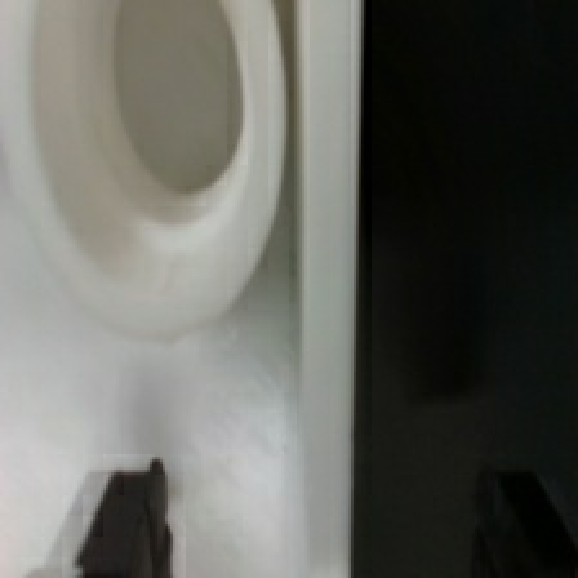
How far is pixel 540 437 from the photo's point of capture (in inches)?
3.97

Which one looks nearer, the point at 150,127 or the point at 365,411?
the point at 150,127

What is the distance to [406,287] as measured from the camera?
8.9 centimetres

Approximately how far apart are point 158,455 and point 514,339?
0.081m

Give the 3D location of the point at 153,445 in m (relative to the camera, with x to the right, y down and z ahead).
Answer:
(-0.030, 0.020, 0.089)

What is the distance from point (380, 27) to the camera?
76 mm

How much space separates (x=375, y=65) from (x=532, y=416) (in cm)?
6.3

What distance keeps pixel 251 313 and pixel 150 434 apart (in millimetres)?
27

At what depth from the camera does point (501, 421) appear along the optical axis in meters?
0.099

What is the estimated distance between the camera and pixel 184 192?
0.076 meters

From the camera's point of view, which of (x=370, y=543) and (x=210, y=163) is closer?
(x=210, y=163)

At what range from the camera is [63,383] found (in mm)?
84

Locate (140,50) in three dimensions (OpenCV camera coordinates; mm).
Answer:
(-26, -23, 70)

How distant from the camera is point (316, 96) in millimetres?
51

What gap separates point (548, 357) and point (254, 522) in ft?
0.236

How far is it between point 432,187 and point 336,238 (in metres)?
0.038

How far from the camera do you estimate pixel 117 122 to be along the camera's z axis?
0.071 m

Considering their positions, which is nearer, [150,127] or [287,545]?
[150,127]

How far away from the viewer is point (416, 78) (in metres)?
0.079

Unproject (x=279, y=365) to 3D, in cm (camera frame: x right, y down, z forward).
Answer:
(-0.3, 1.0, 8.6)
